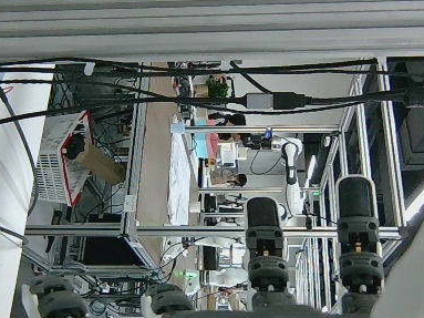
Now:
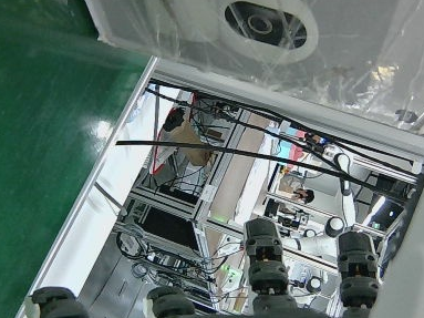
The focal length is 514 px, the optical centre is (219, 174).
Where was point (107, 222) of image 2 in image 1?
[12, 255]
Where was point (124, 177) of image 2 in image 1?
[13, 205]
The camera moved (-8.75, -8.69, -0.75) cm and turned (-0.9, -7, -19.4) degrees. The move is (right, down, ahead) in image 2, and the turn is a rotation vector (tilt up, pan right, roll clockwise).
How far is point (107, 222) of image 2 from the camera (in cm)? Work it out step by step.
Same point in image 1: (12, 255)
Lens distortion: small
Corrected for the turn = (12, 255) rotated by (0.9, 7, 19.4) degrees = (68, 184)
Disparity in x = 68 − 107 = -39 px
Pixels from centre = 68 − 219 = -151 px
Depth = (focal length × move right − pixels from centre × move ahead) ÷ disparity = (514 × (-8.75) − (-151) × (-0.75)) ÷ (-39) = (-4497.5 − 113.25) ÷ (-39) = -4610.75 ÷ (-39) = 118.2 cm
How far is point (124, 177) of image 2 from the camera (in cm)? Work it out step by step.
Same point in image 1: (13, 205)
Lens distortion: small
Corrected for the turn = (13, 205) rotated by (0.9, 7, 19.4) degrees = (84, 139)
Disparity in x = 84 − 124 = -40 px
Pixels from centre = 84 − 219 = -135 px
Depth = (focal length × move right − pixels from centre × move ahead) ÷ disparity = (514 × (-8.75) − (-135) × (-0.75)) ÷ (-40) = (-4497.5 − 101.25) ÷ (-40) = -4598.75 ÷ (-40) = 115.0 cm
